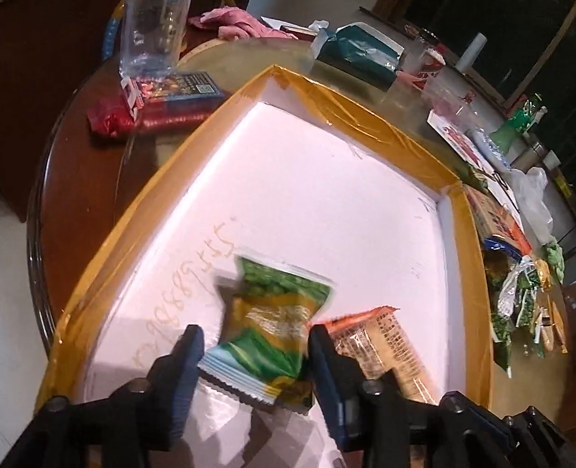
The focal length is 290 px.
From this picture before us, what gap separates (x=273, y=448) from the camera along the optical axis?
10.4 centimetres

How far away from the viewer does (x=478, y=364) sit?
0.490 feet

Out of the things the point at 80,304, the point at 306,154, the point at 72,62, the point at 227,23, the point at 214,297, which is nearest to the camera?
the point at 80,304

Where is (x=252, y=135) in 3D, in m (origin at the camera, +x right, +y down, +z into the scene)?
(-0.027, -0.079, 0.219)

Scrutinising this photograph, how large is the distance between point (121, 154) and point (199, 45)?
0.299 meters

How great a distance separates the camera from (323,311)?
15.7 centimetres

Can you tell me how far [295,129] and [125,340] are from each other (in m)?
0.215

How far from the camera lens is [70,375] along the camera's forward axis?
0.239 feet

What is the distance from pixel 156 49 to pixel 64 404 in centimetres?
35.0

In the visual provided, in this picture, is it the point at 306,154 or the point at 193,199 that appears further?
the point at 306,154

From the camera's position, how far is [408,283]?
0.200 meters

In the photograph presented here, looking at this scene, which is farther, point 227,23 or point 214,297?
point 227,23

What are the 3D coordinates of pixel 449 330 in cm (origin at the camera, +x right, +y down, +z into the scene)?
(13.0, 7.1, 19.1)

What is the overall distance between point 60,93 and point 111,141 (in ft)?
3.104

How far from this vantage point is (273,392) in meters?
0.103

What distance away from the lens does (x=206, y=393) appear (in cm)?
10.7

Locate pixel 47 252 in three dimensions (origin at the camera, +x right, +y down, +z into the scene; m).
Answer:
(-0.160, 0.008, 0.141)

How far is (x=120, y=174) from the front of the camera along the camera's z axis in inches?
7.67

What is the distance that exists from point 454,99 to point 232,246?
622mm

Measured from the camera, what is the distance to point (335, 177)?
0.229 meters

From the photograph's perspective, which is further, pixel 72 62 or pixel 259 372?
pixel 72 62

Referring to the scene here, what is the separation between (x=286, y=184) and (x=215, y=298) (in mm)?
101

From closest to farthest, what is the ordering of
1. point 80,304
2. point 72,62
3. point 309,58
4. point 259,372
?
point 80,304
point 259,372
point 309,58
point 72,62
